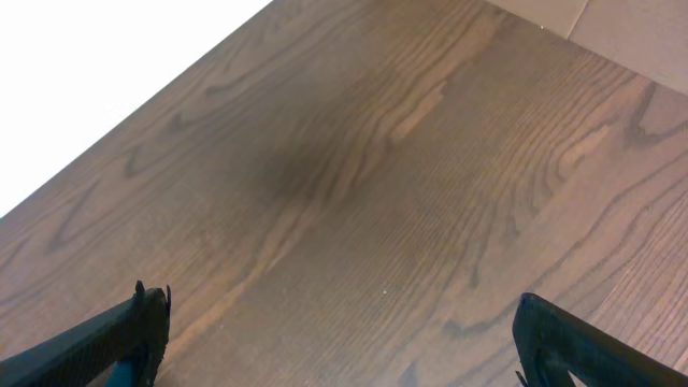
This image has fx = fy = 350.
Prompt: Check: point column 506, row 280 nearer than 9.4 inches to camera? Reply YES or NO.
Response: NO

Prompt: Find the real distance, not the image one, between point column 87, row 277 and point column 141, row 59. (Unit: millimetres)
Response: 310 millimetres

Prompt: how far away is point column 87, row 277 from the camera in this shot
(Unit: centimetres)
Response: 44.4 centimetres

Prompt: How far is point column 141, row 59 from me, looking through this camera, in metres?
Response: 0.501 metres

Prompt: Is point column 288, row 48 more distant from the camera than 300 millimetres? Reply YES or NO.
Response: YES

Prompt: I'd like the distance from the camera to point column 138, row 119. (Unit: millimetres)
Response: 538 millimetres

